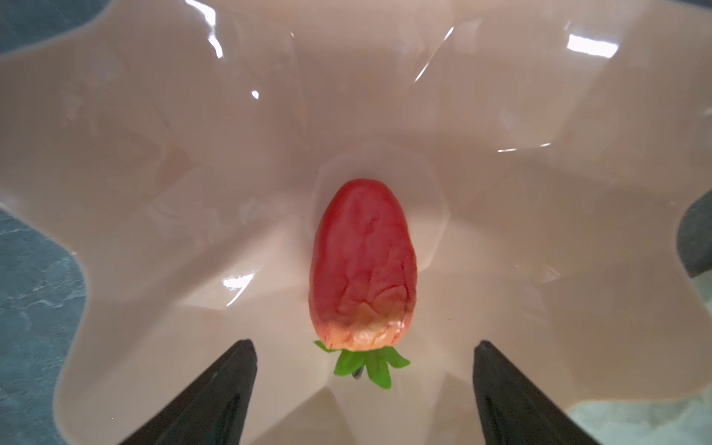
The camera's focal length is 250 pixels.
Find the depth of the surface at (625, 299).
10.5 cm

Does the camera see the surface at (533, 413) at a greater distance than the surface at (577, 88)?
no

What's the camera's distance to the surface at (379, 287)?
10.4 cm

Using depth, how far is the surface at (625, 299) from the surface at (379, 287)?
10.4 cm

